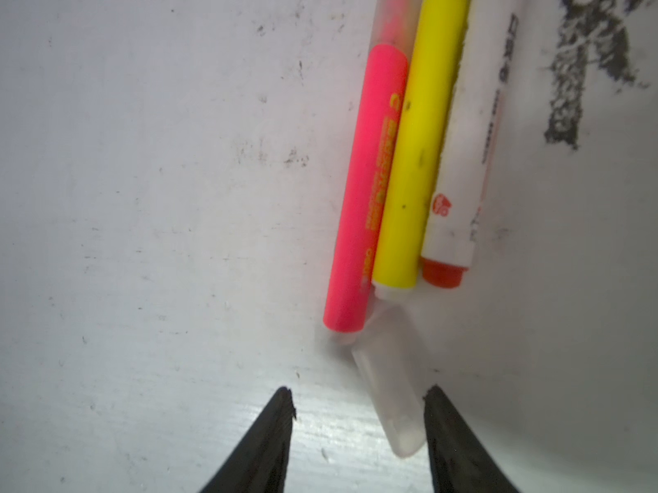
### In this gripper-camera view, which is farther from the fingertips: the pink pen at (363, 192) or the translucent pen cap at (388, 384)?
pink pen

### Name the horizontal direction in the image that the yellow pen at (418, 149) should be moved to align with the gripper.
left

### Assess: does a 3 in forward motion of the gripper take the fingertips past the yellow pen at (418, 149)? Write 1 for yes and 0 for no.
1

### With the yellow pen at (418, 149) as the fixed target, is the translucent pen cap at (388, 384) moved down or up in the image?
up

